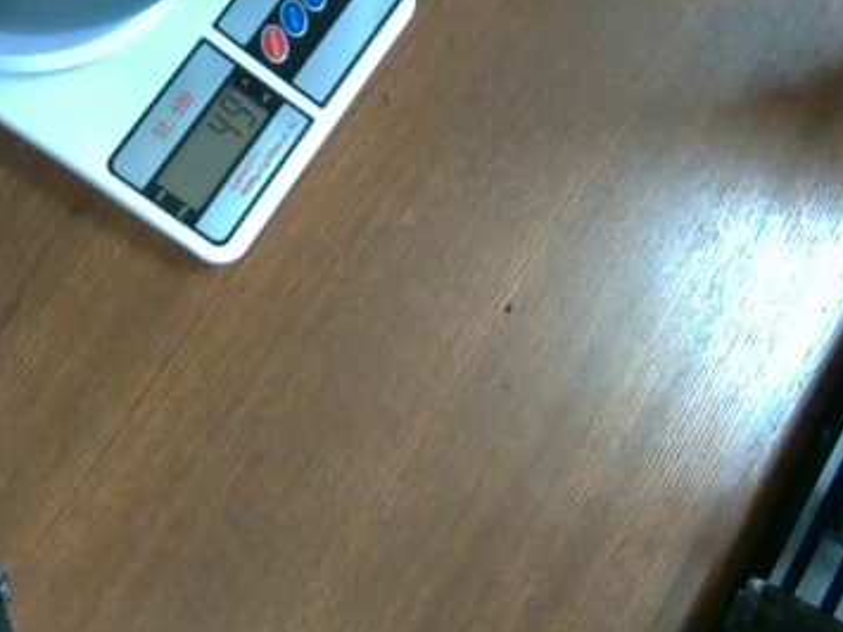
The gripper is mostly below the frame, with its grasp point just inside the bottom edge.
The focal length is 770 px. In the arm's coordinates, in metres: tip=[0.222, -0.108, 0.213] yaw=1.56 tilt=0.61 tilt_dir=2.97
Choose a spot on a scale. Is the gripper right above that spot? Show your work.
Scale: at (184, 103)
Where the gripper would land: (312, 504)
Offset right in the picture ≈ -0.057 m
Offset up in the picture ≈ 0.160 m
Picture right, in the arm's axes = (cos(yaw), sin(yaw)) = (cos(1.56), sin(1.56)) = (0.011, 1.000)
Picture up, in the arm's axes = (-sin(yaw), cos(yaw)) = (-1.000, 0.011)
Move = offset right × picture right + offset up × picture up = -0.057 × (0.011, 1.000) + 0.160 × (-1.000, 0.011) = (-0.161, -0.055) m
New position = tip + move = (0.222, -0.108) + (-0.161, -0.055) = (0.061, -0.163) m
Distance to move = √((-0.161)² + (-0.055)²) = 0.170 m
Lined up (within 0.02 m)? 0.170 ≥ 0.02, so no
